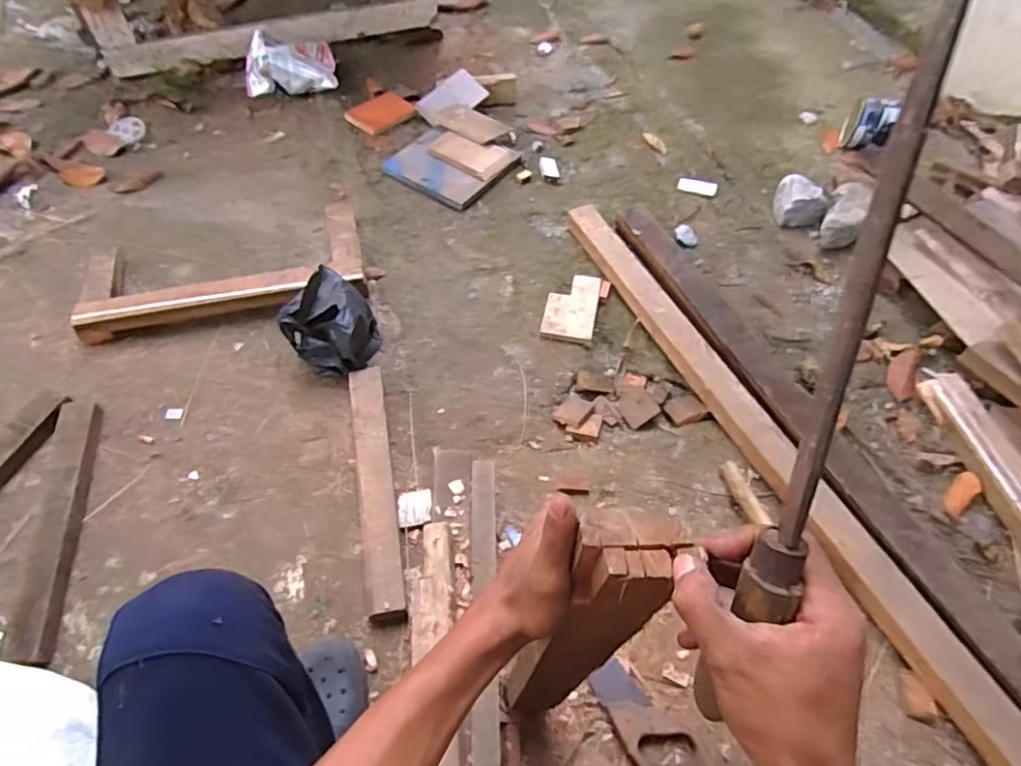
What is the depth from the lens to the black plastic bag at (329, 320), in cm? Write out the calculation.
Edge pixels: (291, 299), (368, 365)
Physical span parallel to the image plane ≈ 19.4 cm
Apparent span = √((368 − 291)² + (365 − 299)²) = 101 px
Focal length ≈ 580 px
Distance = focal length × physical span / apparent span = 580 × 19.4 / 101 = 111.4 cm
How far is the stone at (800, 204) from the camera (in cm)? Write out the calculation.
Edge pixels: (772, 201), (830, 201)
Physical span parallel to the image plane ≈ 12.9 cm
Apparent span = 830 − 772 = 58 px
Distance = focal length × physical span / apparent span = 580 × 12.9 / 58 = 129.0 cm
